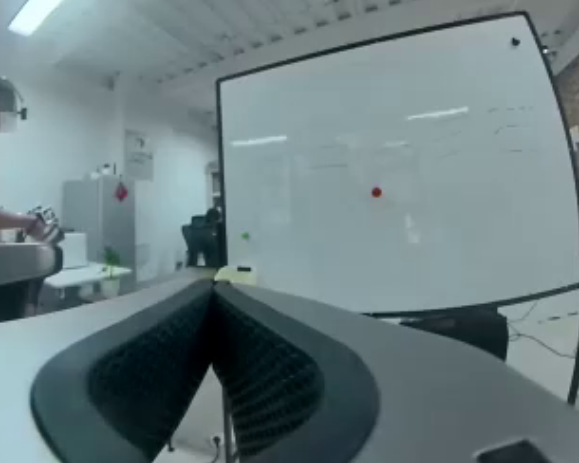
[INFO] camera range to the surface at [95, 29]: 1.98 m
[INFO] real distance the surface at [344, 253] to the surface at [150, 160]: 3.96 m
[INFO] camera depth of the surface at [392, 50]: 1.05 m
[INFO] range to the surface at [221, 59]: 3.65 m
